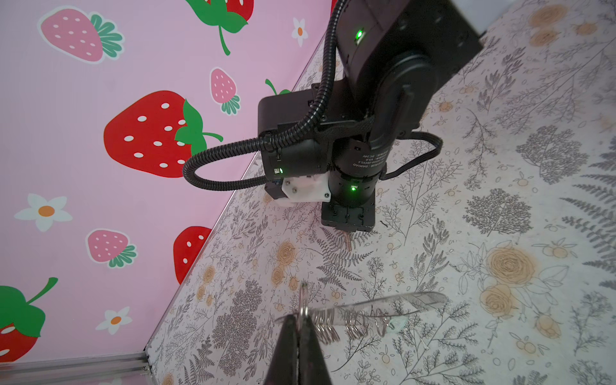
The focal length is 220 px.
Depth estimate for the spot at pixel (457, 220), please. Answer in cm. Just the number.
28.5

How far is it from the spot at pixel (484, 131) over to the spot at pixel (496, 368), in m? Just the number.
0.275

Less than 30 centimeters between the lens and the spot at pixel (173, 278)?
no

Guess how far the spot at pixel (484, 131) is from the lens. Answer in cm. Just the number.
30.8

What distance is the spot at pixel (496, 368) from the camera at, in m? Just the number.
0.219

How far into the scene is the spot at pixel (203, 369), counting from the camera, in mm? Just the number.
415

